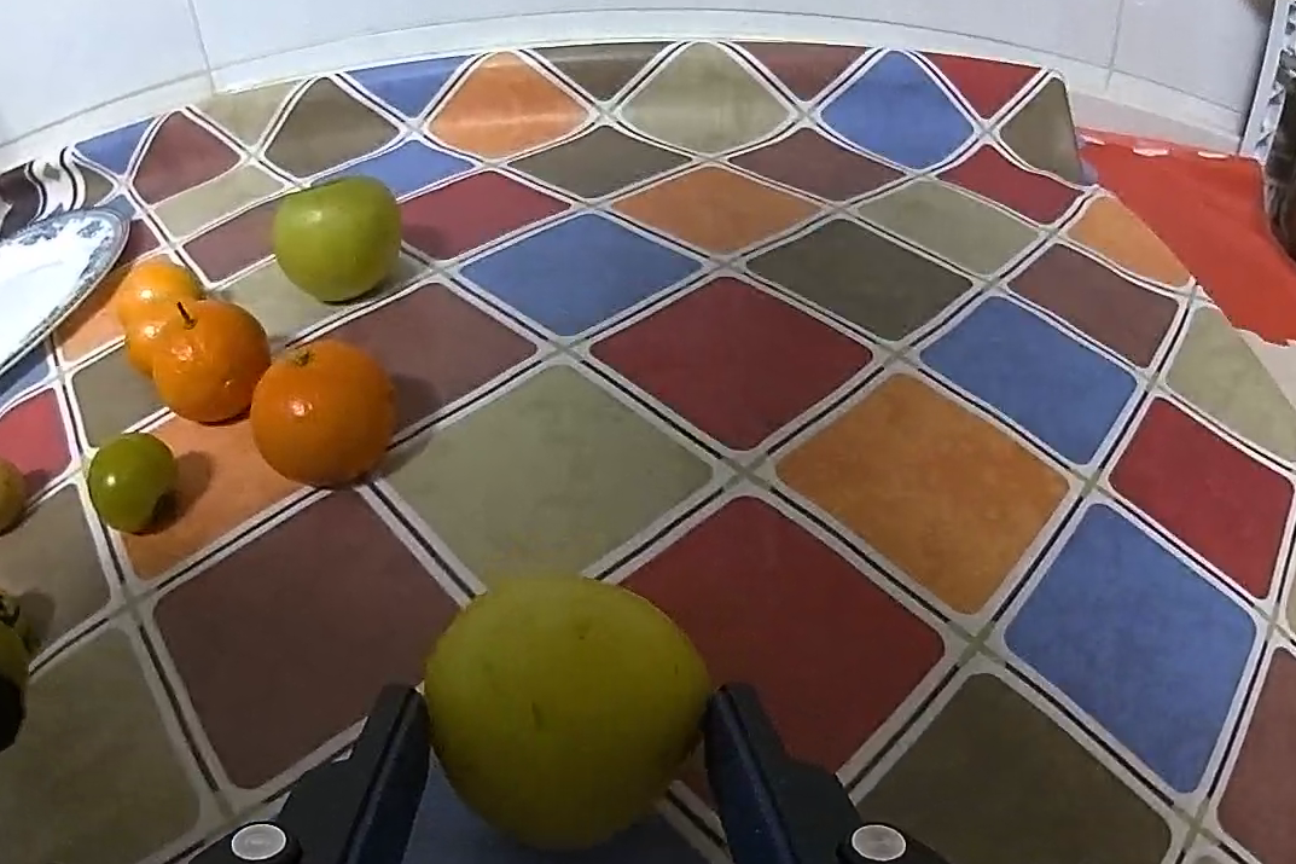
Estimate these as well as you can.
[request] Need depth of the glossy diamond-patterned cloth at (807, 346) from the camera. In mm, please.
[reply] The distance between the lens and the glossy diamond-patterned cloth at (807, 346) is 230 millimeters.
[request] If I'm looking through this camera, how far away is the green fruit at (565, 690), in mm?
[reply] The green fruit at (565, 690) has a depth from the camera of 110 millimeters.
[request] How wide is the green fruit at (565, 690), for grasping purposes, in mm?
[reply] The green fruit at (565, 690) has a width of 44 millimeters.
